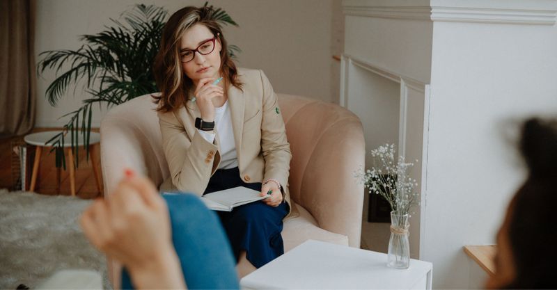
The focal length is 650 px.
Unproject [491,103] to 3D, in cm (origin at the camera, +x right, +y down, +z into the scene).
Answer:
(75, -15, 230)

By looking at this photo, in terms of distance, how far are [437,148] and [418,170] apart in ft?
0.38

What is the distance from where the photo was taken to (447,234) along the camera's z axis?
238 centimetres

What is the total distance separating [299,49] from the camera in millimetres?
6375

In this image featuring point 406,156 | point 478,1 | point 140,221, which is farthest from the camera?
point 406,156

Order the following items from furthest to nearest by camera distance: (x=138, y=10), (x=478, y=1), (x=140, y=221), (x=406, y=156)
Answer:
(x=138, y=10) > (x=406, y=156) > (x=478, y=1) > (x=140, y=221)

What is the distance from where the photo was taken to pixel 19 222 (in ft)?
11.4

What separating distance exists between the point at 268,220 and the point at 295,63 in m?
4.40

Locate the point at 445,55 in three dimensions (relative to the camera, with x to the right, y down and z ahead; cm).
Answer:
(58, -31, 225)

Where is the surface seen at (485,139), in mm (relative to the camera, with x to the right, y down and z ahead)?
(741, -20, 2326)

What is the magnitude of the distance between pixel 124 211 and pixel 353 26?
3.04 m

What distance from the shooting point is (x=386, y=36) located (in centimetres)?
285

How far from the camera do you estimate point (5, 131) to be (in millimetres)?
5926

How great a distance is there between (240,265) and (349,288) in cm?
55

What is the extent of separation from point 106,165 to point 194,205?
148 cm

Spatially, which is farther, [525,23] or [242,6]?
[242,6]

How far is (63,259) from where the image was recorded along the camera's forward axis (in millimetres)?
2957

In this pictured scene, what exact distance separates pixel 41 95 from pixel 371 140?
13.3ft

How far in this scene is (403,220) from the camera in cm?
179

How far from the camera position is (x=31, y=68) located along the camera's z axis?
20.1ft

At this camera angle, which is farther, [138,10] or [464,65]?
[138,10]

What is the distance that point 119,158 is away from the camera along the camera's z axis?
2295 mm
